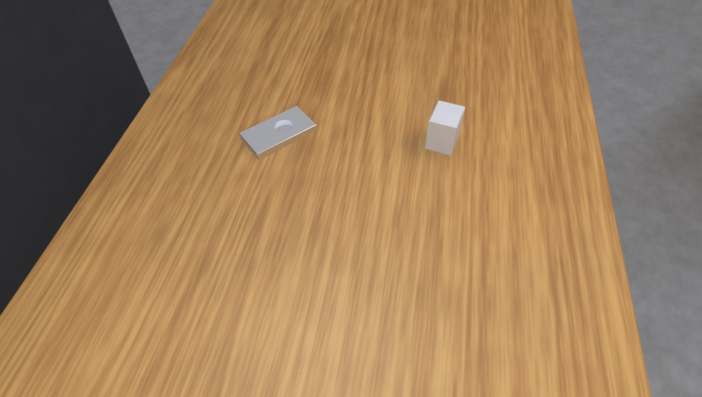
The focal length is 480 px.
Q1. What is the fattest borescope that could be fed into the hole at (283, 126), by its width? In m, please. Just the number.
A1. 0.020

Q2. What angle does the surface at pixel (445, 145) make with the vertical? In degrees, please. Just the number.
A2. 0

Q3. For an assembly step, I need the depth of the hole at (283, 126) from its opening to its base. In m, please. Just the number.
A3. 0.007

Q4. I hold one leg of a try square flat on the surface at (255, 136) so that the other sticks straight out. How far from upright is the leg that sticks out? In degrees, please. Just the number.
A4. 0

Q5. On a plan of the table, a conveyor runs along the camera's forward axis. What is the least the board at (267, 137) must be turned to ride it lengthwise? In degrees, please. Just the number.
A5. 56

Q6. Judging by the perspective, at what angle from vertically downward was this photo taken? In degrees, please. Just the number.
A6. 39

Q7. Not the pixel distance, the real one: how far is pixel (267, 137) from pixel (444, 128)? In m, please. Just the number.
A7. 0.186

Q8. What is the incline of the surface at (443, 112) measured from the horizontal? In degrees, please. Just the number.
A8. 0

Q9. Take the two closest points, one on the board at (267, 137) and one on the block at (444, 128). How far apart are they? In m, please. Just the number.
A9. 0.121

